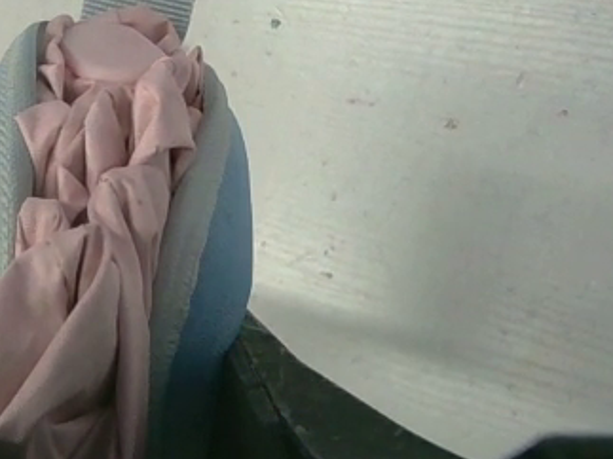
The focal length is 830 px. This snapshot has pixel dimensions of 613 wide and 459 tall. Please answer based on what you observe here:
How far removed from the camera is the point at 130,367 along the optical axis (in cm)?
9.9

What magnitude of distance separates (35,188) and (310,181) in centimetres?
29.5

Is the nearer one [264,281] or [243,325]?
[243,325]

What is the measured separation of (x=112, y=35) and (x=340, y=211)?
0.911 feet

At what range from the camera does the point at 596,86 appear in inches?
14.03

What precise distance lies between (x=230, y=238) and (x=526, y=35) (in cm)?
27.9

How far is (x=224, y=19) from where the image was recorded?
404mm

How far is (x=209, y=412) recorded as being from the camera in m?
0.113

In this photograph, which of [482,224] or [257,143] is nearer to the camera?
[482,224]

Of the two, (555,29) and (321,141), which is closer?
(555,29)

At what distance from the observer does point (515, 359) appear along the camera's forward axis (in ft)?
1.253

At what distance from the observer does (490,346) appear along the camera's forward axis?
15.13 inches

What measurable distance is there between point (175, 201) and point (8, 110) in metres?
0.028

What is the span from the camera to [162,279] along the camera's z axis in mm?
106

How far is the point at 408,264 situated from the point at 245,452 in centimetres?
30.2

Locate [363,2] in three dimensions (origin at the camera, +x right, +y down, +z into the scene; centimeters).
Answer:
(2.4, -10.2, 38.1)

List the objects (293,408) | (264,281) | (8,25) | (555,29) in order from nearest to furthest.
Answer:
(293,408)
(555,29)
(264,281)
(8,25)

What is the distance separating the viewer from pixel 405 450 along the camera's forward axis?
80 mm

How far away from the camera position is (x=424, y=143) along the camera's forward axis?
15.00 inches

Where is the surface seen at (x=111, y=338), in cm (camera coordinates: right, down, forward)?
(-2.4, 1.3, 9.8)

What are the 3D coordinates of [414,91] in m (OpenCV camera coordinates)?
(0.046, -0.061, 0.380)

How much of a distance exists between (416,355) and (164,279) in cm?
30.2

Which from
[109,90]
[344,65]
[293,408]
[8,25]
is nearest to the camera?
[293,408]
